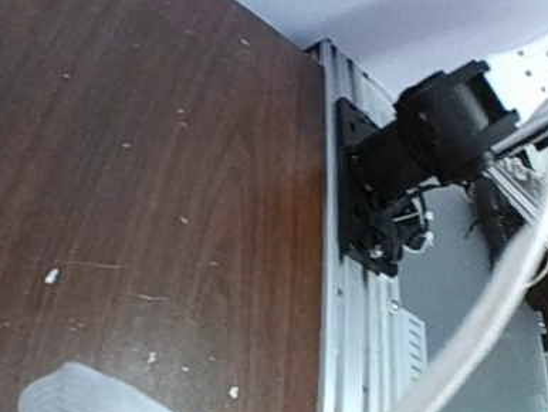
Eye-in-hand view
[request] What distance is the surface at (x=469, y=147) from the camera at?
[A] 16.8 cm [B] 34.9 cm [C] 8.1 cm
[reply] [B]
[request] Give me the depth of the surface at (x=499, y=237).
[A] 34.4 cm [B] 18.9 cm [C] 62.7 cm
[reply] [C]
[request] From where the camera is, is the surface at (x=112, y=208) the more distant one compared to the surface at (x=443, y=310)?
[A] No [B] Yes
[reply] [A]
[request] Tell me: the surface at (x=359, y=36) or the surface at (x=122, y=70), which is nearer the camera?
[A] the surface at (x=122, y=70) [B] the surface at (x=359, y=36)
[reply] [A]
